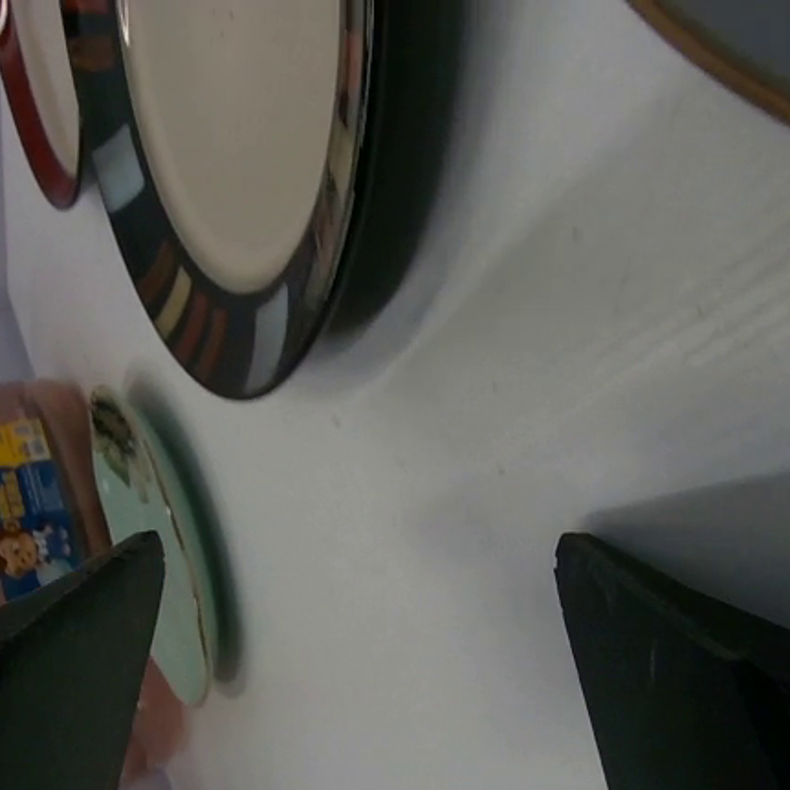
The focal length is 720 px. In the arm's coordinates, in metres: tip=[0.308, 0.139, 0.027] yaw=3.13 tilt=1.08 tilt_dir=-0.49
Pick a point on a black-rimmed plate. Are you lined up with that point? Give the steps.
Black-rimmed plate: at (231, 165)
Spot straight below the gripper: (508, 506)
Error right in the image: about -0.146 m
Error up in the image: about 0.068 m
Image right, in the arm's axes = (cos(yaw), sin(yaw)) = (cos(3.13), sin(3.13)) = (-1.000, 0.012)
Image up, in the arm's axes = (-sin(yaw), cos(yaw)) = (-0.012, -1.000)
Move = error right * image right + error up * image up = -0.146 * (-1.000, 0.012) + 0.068 * (-0.012, -1.000) = (0.145, -0.070) m
Goal = tip + move = (0.308, 0.139) + (0.145, -0.070) = (0.453, 0.069) m
Distance to move = sqrt(0.145^2 + (-0.070)^2) = 0.161 m
Lined up (within 0.02 m)? 0.161 >= 0.02, so no
